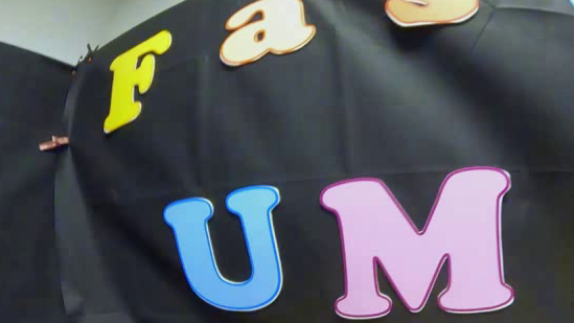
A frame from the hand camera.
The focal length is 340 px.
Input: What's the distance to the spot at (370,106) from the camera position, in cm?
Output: Around 65.9 cm.
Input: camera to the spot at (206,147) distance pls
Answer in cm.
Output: Around 80.5 cm.
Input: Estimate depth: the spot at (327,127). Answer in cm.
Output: Around 68.9 cm.
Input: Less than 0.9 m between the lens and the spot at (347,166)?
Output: Yep.
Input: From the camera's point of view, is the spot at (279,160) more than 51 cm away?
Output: Yep.
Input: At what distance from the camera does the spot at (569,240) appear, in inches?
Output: Around 17.7 in.
